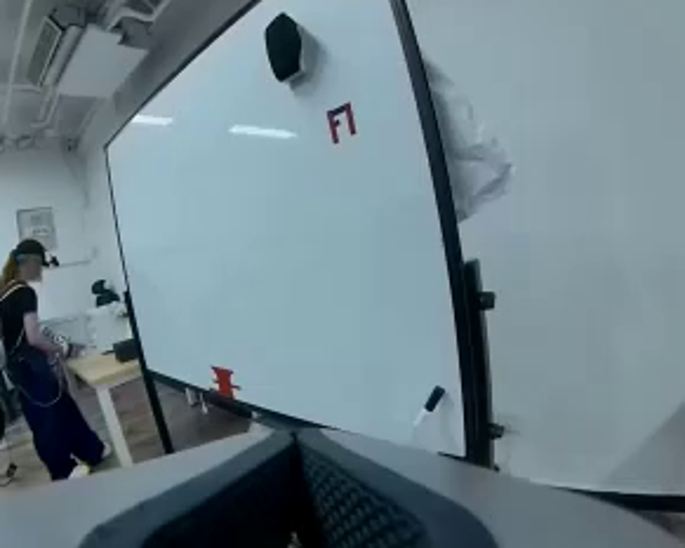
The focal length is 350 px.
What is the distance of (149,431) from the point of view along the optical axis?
7.641 ft

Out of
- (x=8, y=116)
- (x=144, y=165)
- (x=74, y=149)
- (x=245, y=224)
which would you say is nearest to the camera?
(x=245, y=224)

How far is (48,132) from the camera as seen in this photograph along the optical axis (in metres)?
3.403

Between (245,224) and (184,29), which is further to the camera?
(184,29)

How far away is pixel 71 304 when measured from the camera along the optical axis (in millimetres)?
3780

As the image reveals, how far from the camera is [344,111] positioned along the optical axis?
55.2 cm

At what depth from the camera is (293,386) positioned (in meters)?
0.748

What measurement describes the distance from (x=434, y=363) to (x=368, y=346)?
11.9 cm

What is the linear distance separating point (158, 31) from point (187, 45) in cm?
52.2

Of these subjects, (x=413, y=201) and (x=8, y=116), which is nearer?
(x=413, y=201)

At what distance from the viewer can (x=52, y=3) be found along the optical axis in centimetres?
160.0

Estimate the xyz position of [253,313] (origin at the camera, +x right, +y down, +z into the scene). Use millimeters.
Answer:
(-200, 91, 779)

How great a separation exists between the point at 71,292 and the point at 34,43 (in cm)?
305.5

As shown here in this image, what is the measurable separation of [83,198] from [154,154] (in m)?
4.178

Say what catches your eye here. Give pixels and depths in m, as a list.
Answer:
- person (38, 361): 1.530 m
- marker (431, 405): 0.551 m

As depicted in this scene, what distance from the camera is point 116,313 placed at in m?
1.962

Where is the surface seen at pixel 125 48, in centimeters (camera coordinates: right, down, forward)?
(-161.6, -175.3, 212.1)

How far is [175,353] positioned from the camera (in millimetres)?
1058
